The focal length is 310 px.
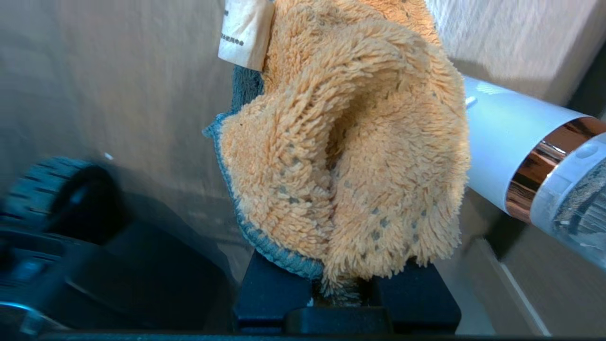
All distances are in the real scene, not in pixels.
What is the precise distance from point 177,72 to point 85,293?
0.266 m

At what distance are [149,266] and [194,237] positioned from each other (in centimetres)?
12.5

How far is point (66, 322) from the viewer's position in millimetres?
261

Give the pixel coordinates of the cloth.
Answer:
(345, 156)

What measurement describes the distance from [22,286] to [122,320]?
0.304 feet

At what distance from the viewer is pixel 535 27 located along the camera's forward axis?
33.3 centimetres

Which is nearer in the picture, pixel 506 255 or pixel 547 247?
pixel 547 247

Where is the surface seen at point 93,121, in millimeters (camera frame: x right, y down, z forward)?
(-295, -69, 426)

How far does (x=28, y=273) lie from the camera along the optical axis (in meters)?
0.284

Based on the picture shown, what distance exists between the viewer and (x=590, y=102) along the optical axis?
33.4cm

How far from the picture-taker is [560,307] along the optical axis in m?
0.327

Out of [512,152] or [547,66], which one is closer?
[512,152]

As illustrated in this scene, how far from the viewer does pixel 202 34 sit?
1.178ft

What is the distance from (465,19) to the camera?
333 millimetres

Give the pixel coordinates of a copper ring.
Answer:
(531,170)

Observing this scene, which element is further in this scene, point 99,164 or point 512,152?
point 99,164

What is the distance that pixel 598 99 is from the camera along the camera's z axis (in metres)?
0.323

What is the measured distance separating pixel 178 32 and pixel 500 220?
52.1 centimetres

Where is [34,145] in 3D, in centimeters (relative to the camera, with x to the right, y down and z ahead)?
(-40.2, -3.7, 45.2)
